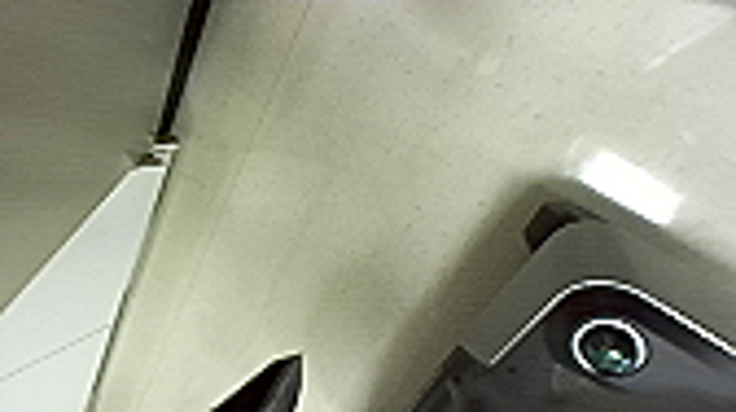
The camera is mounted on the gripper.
Give the range difference of the surface at (151,230) relative to the surface at (378,370).
(1) 15.2 cm (2) 25.6 cm (3) 5.3 cm (4) 9.0 cm
(1) 15.2 cm
Who is nearer to the camera, the surface at (541,181) or the surface at (330,335)?
(1) the surface at (541,181) (2) the surface at (330,335)
(1) the surface at (541,181)
distance from camera to the surface at (484,243)?
(1) 134.9 cm (2) 66.6 cm
(2) 66.6 cm
From the camera's point of view, which is nearer: the surface at (663,339) or the surface at (554,238)?
(1) the surface at (663,339) (2) the surface at (554,238)
(1) the surface at (663,339)
Give the 3D distance separating the surface at (151,230) and the surface at (378,370).
(1) 62.5 cm (2) 13.7 cm (3) 6.4 cm (4) 29.2 cm
(1) 62.5 cm
